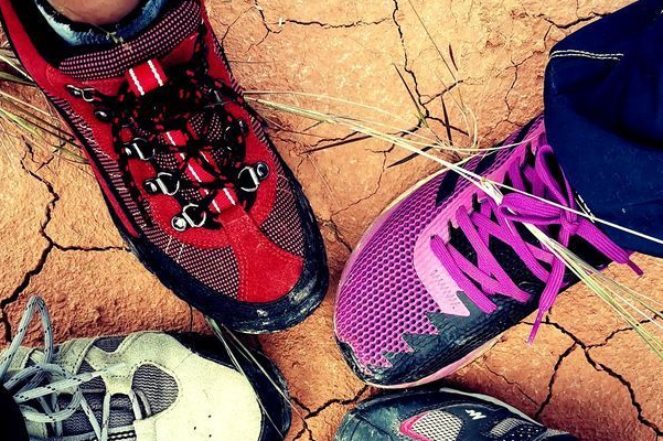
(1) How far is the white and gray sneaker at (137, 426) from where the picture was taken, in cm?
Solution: Approximately 57.2 centimetres.
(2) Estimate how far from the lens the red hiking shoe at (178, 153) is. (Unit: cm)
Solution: It's about 53.6 centimetres away.
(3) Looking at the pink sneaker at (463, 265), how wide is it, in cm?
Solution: About 11.2 centimetres across.
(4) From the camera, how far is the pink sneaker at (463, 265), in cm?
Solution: That's 56.1 centimetres.
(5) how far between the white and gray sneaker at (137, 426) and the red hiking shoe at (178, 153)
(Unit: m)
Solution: Approximately 0.158 metres.
